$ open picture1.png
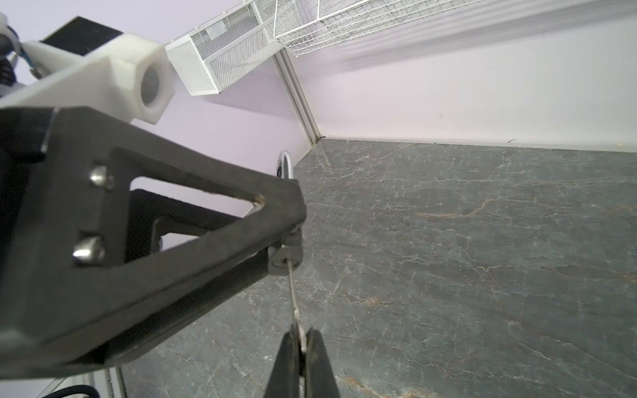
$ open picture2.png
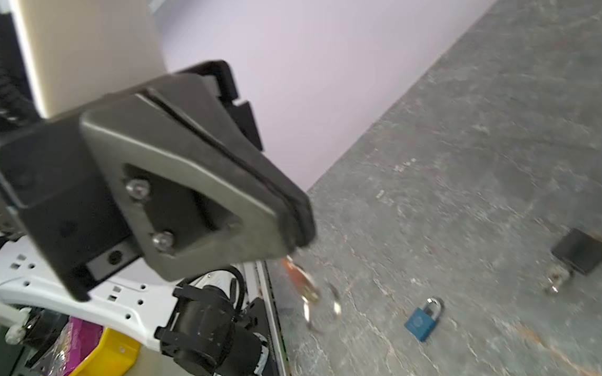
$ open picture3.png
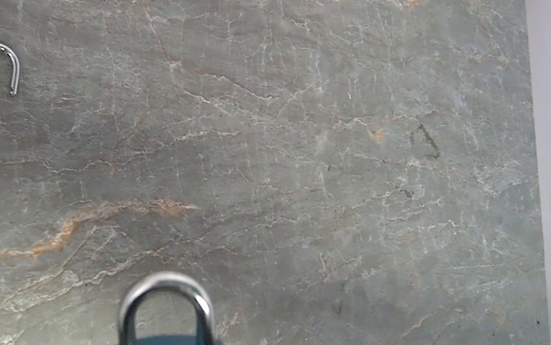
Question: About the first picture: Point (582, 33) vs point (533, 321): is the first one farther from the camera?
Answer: Yes.

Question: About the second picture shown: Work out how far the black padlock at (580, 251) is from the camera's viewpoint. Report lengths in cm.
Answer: 29.1

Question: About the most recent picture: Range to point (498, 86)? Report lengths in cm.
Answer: 62.0

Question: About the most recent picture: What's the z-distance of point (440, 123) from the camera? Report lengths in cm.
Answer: 52.9

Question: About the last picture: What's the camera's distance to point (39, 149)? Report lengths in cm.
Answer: 23.7

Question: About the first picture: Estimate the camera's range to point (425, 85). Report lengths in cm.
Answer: 57.3

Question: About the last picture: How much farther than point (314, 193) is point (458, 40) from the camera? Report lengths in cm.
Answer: 18.5

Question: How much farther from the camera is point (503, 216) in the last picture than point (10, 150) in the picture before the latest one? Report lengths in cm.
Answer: 47.1

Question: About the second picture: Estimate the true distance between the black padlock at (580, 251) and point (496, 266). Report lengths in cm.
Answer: 7.3

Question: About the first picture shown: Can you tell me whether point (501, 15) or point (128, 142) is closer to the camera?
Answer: point (128, 142)

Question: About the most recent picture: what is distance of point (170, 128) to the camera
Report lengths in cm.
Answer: 30.2

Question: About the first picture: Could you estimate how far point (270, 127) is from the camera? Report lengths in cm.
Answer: 77.9

